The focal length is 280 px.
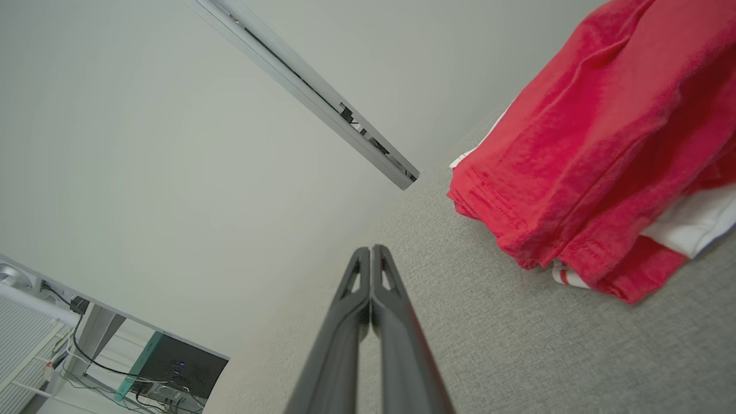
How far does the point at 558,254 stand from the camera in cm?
14.6

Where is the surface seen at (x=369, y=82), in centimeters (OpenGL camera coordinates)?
(0.4, 32.8, -62.3)

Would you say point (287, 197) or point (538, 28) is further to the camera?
point (287, 197)

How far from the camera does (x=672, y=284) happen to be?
0.13 meters

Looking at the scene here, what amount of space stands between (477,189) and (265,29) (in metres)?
0.61

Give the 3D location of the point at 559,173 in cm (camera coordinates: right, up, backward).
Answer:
(10.2, 3.1, -14.9)

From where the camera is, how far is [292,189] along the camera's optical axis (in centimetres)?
74.6

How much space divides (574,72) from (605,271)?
11.6cm

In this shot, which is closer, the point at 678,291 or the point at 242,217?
the point at 678,291

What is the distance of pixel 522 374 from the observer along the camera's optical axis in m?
0.16

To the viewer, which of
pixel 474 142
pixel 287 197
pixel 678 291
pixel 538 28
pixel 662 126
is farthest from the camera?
pixel 287 197

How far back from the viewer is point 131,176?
2.352ft

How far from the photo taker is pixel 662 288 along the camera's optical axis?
5.13 inches

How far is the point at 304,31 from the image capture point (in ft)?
1.87

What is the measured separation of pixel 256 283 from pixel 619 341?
0.93 metres

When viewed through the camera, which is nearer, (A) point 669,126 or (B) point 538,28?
(A) point 669,126

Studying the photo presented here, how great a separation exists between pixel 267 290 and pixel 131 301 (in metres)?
0.48

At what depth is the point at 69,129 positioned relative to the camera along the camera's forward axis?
25.61 inches

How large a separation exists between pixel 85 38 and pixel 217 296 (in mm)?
740

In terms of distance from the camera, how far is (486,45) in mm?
580

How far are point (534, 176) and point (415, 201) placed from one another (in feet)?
0.76

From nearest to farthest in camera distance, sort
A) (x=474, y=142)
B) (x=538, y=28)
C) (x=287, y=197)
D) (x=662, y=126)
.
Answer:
(x=662, y=126) → (x=474, y=142) → (x=538, y=28) → (x=287, y=197)

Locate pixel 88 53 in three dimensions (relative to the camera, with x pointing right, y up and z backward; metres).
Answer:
(-0.602, 0.381, -0.573)
